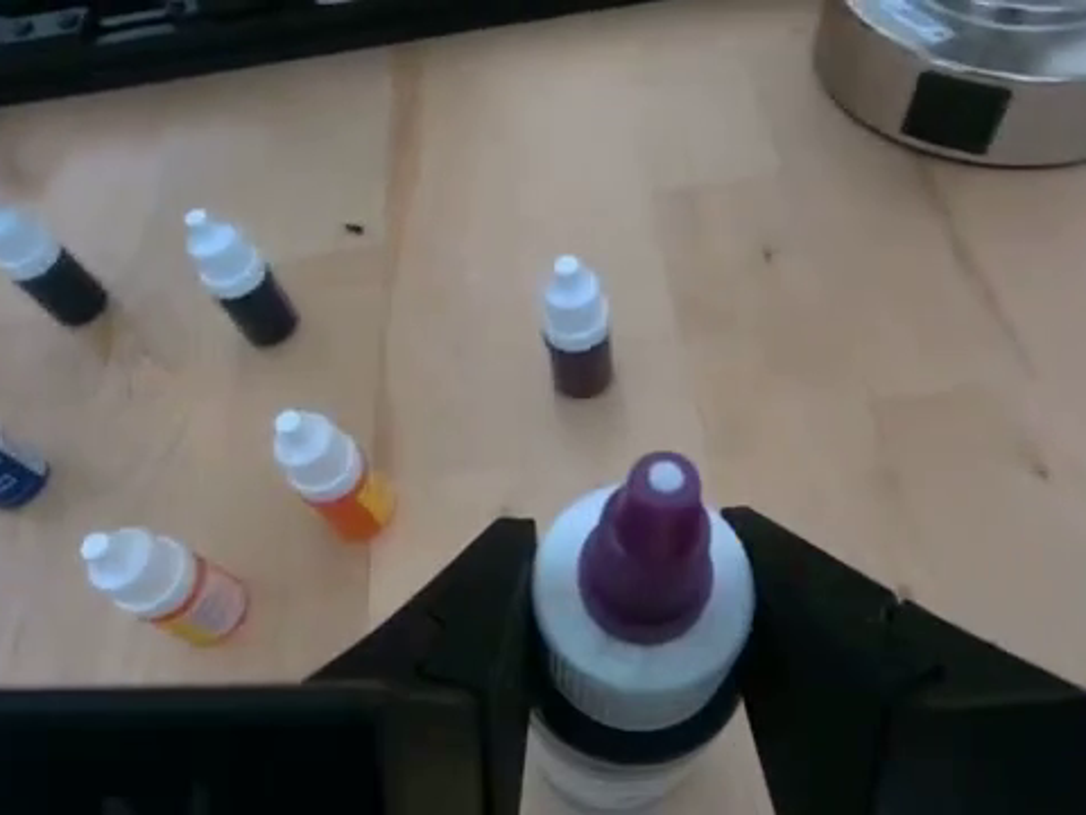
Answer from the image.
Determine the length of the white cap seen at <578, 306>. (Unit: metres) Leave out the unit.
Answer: 0.025
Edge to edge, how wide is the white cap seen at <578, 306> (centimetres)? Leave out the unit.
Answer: 1.7
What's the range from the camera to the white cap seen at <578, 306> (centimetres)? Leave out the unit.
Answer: 18.6
